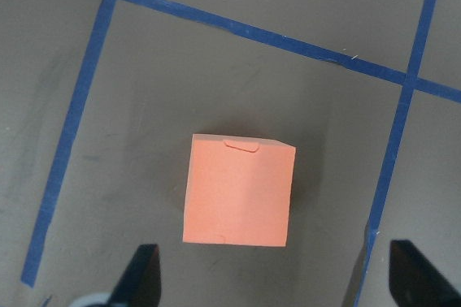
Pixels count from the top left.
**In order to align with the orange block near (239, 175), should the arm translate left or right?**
Confirmed: left.

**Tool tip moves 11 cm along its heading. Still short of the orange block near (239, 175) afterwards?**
No.

